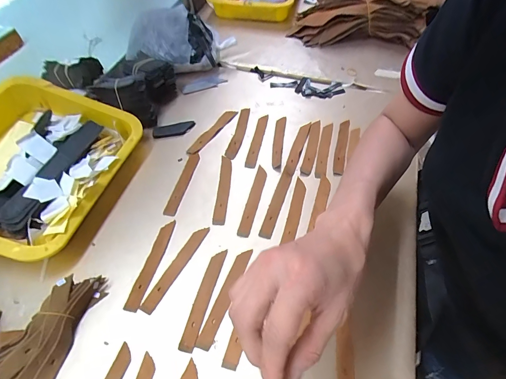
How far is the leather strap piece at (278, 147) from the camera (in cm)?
50.8
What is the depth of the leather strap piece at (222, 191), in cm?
45.4
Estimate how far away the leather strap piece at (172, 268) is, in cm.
38.3
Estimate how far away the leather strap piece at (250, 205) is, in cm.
44.5
